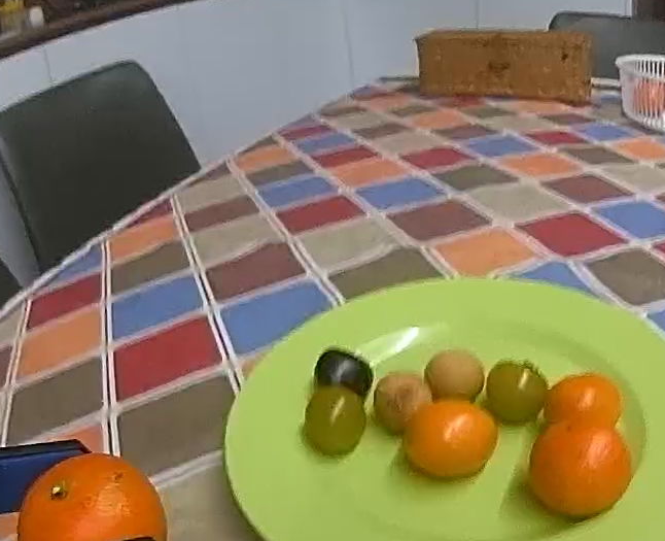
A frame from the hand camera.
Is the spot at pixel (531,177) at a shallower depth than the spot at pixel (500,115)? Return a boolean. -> true
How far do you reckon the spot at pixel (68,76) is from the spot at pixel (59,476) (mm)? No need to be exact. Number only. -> 1164
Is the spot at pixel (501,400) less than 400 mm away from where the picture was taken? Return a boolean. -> true
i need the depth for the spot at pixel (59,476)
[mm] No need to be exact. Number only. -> 135
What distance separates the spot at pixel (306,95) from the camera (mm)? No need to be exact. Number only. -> 1832
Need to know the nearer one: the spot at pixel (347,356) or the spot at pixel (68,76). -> spot at pixel (347,356)
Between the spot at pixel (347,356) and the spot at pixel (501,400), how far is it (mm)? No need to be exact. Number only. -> 75
